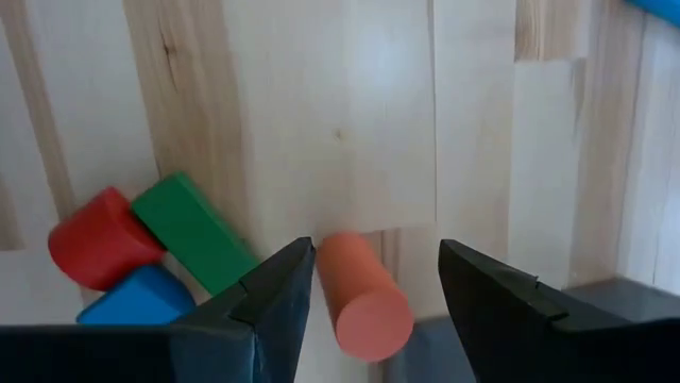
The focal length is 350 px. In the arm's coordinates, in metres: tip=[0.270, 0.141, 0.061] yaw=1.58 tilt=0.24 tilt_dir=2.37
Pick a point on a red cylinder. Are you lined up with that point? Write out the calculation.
Red cylinder: pixel (96, 239)
Where the gripper would land: (343, 205)
Gap right in the image ≈ -0.104 m
Gap up in the image ≈ -0.006 m
Image right, in the arm's axes = (cos(yaw), sin(yaw)) = (cos(1.58), sin(1.58)) = (-0.009, 1.000)
Image up, in the arm's axes = (-sin(yaw), cos(yaw)) = (-1.000, -0.009)
Move = gap right × image right + gap up × image up = -0.104 × (-0.009, 1.000) + (-0.006) × (-1.000, -0.009) = (0.007, -0.104) m
Target = tip + move = (0.270, 0.141) + (0.007, -0.104) = (0.277, 0.037) m
Length of the move = √(0.007² + (-0.104)²) = 0.104 m
Lined up (within 0.02 m)? 0.104 ≥ 0.02, so no
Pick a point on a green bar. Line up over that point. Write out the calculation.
Green bar: pixel (197, 234)
Where the gripper would land: (343, 205)
Gap right in the image ≈ -0.067 m
Gap up in the image ≈ -0.007 m
Image right, in the arm's axes = (cos(yaw), sin(yaw)) = (cos(1.58), sin(1.58)) = (-0.009, 1.000)
Image up, in the arm's axes = (-sin(yaw), cos(yaw)) = (-1.000, -0.009)
Move = gap right × image right + gap up × image up = -0.067 × (-0.009, 1.000) + (-0.007) × (-1.000, -0.009) = (0.008, -0.067) m
Target = tip + move = (0.270, 0.141) + (0.008, -0.067) = (0.278, 0.074) m
Length of the move = √(0.008² + (-0.067)²) = 0.067 m
Lined up to begin with (within 0.02 m)? 0.067 ≥ 0.02, so no
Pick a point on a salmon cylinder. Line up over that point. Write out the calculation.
Salmon cylinder: pixel (362, 296)
Where the gripper would land: (343, 205)
Gap right in the image ≈ -0.002 m
Gap up in the image ≈ -0.020 m
Image right, in the arm's axes = (cos(yaw), sin(yaw)) = (cos(1.58), sin(1.58)) = (-0.009, 1.000)
Image up, in the arm's axes = (-sin(yaw), cos(yaw)) = (-1.000, -0.009)
Move = gap right × image right + gap up × image up = -0.002 × (-0.009, 1.000) + (-0.020) × (-1.000, -0.009) = (0.020, -0.002) m
Target = tip + move = (0.270, 0.141) + (0.020, -0.002) = (0.290, 0.139) m
Length of the move = √(0.020² + (-0.002)²) = 0.02010 m
Lined up to begin with (within 0.02 m)? 0.02010 ≥ 0.02, so no
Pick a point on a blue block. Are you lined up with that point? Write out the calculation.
Blue block: pixel (138, 301)
Where the gripper would land: (343, 205)
Gap right in the image ≈ -0.089 m
Gap up in the image ≈ -0.032 m
Image right, in the arm's axes = (cos(yaw), sin(yaw)) = (cos(1.58), sin(1.58)) = (-0.009, 1.000)
Image up, in the arm's axes = (-sin(yaw), cos(yaw)) = (-1.000, -0.009)
Move = gap right × image right + gap up × image up = -0.089 × (-0.009, 1.000) + (-0.032) × (-1.000, -0.009) = (0.033, -0.089) m
Target = tip + move = (0.270, 0.141) + (0.033, -0.089) = (0.303, 0.052) m
Length of the move = √(0.033² + (-0.089)²) = 0.095 m
Lined up (within 0.02 m)? 0.095 ≥ 0.02, so no
